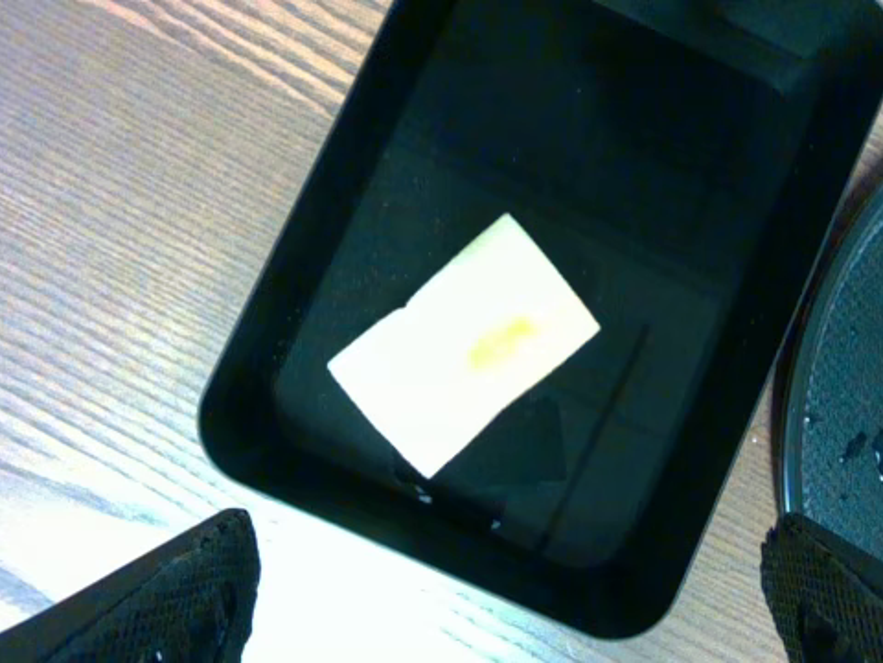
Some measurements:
How would you describe where the rectangular tray located at (802, 150) is, relative to the fingers, on all three gripper axes, in millimetres? No need to be exact. Leave out the unit. Use signs: + is right and down and forward. (+132, -28, +208)
The sponge located at (466, 345): nearer than 80 millimetres to the end effector's fingertips? True or false? False
